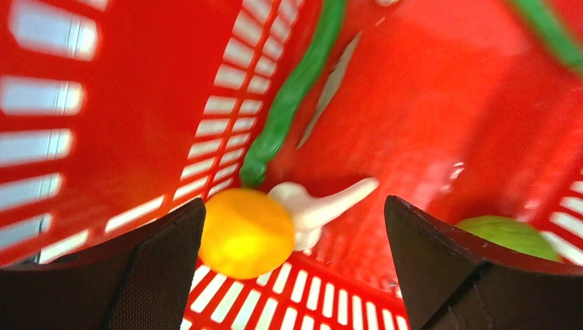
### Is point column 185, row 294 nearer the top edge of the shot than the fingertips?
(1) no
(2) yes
1

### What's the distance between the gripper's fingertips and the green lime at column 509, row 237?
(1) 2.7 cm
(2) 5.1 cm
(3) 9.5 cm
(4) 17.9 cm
4

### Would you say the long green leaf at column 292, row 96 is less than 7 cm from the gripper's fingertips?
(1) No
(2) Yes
1

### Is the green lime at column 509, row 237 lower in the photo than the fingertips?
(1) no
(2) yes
2

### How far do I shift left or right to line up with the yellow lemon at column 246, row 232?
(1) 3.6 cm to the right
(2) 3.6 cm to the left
2

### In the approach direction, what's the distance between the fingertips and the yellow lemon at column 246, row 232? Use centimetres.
2.0 cm

